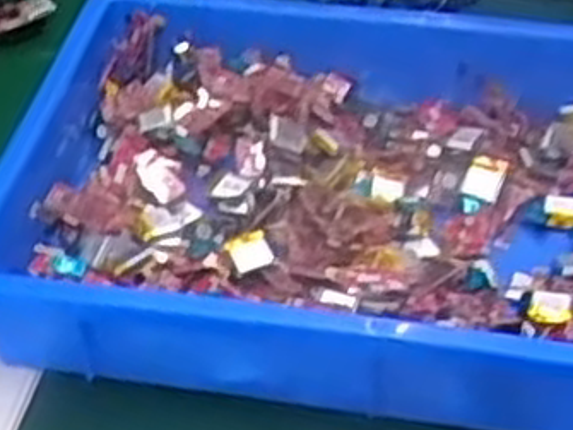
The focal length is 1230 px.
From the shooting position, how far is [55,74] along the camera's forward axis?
0.707 meters

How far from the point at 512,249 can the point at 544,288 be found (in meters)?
0.039

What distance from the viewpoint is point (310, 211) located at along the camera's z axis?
0.587 metres

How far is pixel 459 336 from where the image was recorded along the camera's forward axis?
1.563 ft

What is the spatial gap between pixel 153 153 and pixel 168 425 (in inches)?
6.02

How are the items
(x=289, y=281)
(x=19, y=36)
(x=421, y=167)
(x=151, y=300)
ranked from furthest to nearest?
(x=19, y=36)
(x=421, y=167)
(x=289, y=281)
(x=151, y=300)

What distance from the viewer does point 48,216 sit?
1.927ft

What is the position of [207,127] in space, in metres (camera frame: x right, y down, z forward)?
(-0.041, -0.045, 0.648)

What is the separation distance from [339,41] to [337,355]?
23.3 centimetres

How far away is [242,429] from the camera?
541mm

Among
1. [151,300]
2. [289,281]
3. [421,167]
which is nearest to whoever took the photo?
[151,300]

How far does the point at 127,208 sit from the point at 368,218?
117 mm

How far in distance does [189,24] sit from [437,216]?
173 millimetres

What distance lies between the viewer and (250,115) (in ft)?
2.139

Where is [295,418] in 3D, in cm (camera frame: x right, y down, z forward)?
(0.4, 8.9, 53.5)

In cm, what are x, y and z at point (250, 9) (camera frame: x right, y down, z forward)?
(-2.0, -10.9, 66.7)

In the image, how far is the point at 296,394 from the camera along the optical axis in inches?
20.59

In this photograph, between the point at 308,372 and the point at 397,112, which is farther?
the point at 397,112

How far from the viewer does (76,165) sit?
25.66 inches

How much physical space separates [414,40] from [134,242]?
197 millimetres

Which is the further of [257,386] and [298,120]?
[298,120]

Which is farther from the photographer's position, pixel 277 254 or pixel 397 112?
pixel 397 112

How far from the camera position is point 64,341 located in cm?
51.9
